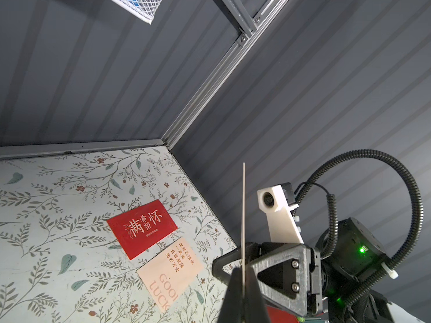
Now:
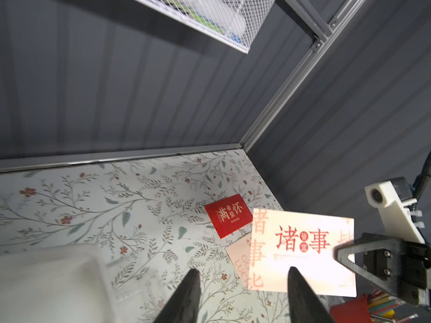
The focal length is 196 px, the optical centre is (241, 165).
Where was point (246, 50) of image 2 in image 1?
[148, 20]
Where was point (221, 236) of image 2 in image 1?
[131, 256]
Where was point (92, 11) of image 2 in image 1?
out of view
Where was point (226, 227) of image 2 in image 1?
[138, 244]
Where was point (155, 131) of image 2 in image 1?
[19, 121]
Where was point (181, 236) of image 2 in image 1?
[66, 269]
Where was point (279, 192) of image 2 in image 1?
[206, 193]
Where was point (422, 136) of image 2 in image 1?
[331, 137]
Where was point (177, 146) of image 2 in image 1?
[67, 141]
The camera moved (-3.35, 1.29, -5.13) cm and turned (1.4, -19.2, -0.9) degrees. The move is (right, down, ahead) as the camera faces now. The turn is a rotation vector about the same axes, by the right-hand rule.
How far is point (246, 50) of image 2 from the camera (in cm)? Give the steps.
Same point in image 1: (148, 20)
Lens distortion: small, but non-square pixels can throw off triangulation
Estimated depth ≈ 31.5 cm
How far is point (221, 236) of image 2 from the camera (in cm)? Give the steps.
Same point in image 1: (131, 256)
Lens distortion: small, but non-square pixels can throw off triangulation
Estimated depth ≈ 50.1 cm
